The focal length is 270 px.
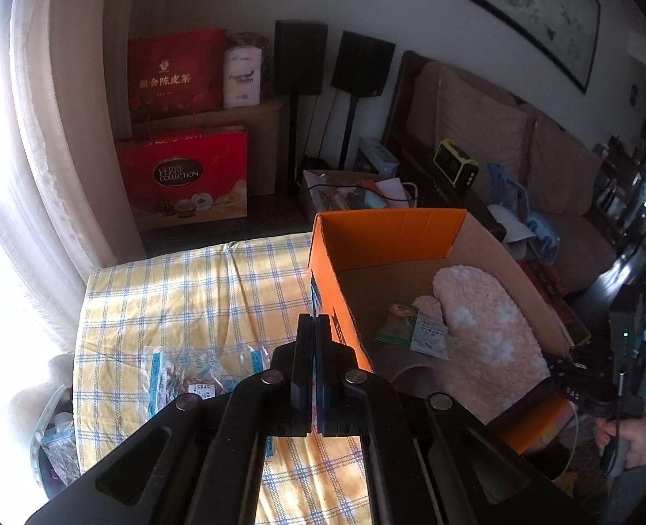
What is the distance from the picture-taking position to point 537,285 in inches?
17.04

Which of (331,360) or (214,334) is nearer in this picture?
(331,360)

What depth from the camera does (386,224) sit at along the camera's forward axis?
0.33 metres

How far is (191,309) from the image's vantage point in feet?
0.95

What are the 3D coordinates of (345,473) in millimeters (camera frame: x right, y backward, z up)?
(23, -194, -193)

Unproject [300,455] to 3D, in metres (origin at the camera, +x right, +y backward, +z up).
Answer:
(-0.018, -0.202, -0.175)

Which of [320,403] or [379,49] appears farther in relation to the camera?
[379,49]

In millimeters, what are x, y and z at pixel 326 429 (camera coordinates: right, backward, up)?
(1, -68, -48)

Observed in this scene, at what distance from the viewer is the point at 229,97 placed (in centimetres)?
55.5

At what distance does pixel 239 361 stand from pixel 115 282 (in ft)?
0.68

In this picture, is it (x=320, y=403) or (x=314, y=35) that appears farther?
(x=314, y=35)

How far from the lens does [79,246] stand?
274 mm

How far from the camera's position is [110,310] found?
0.857 feet

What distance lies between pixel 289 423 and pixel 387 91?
1.18m

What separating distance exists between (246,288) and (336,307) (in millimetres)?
133

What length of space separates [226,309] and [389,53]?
2.977 ft

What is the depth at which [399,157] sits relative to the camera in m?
0.94

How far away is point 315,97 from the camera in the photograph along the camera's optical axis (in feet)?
2.87

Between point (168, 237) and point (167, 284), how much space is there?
358 millimetres

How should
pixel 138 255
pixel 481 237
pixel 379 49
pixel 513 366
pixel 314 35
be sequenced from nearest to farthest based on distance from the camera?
pixel 513 366 < pixel 481 237 < pixel 138 255 < pixel 314 35 < pixel 379 49

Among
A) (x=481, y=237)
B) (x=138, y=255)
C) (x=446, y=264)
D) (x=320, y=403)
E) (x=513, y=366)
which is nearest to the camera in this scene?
(x=320, y=403)

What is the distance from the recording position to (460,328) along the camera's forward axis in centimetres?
29.1

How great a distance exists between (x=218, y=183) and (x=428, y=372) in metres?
0.57
